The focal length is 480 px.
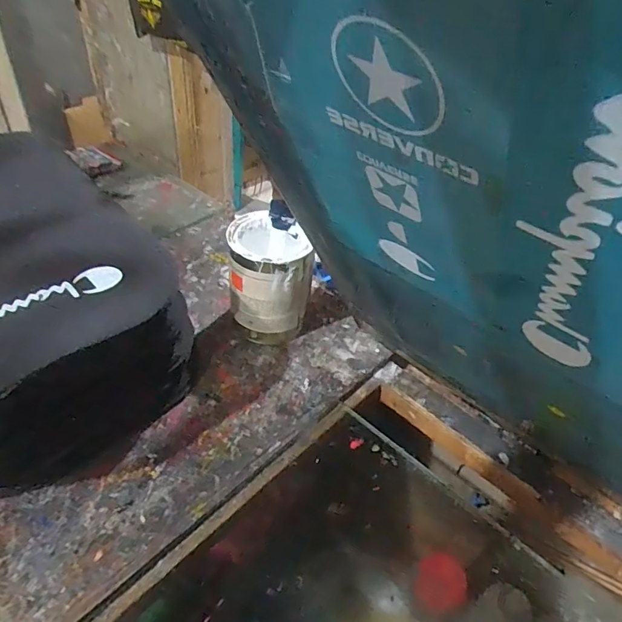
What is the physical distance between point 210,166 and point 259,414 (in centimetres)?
59.7

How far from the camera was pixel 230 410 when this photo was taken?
22.01 inches

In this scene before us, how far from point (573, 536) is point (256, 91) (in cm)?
53.1

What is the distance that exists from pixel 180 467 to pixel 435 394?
0.312 m

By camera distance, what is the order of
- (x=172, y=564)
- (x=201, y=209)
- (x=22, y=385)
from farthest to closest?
(x=201, y=209), (x=172, y=564), (x=22, y=385)

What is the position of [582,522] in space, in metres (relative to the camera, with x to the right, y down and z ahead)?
(0.285, 0.221, 0.498)

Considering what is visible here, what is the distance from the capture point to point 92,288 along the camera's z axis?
1.402ft

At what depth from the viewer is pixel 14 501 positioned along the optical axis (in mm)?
454

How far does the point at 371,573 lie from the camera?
2.952ft

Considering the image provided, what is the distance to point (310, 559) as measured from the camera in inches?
34.16

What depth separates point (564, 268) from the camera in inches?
7.48

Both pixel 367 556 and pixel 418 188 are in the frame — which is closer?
pixel 418 188

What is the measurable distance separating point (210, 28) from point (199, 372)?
0.433 m

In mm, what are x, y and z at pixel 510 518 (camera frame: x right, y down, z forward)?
(315, 328, 751)

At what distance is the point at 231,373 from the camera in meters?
0.597

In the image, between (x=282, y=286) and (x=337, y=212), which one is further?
(x=282, y=286)

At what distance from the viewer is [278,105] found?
24.0 cm

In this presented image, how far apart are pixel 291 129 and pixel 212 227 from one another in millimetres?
592

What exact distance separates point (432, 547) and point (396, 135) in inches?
35.94

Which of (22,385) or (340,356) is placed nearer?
(22,385)

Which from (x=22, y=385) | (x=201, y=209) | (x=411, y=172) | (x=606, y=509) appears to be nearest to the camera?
(x=411, y=172)

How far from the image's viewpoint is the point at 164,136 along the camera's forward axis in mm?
994

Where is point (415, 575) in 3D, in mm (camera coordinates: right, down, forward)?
(201, 506, 909)
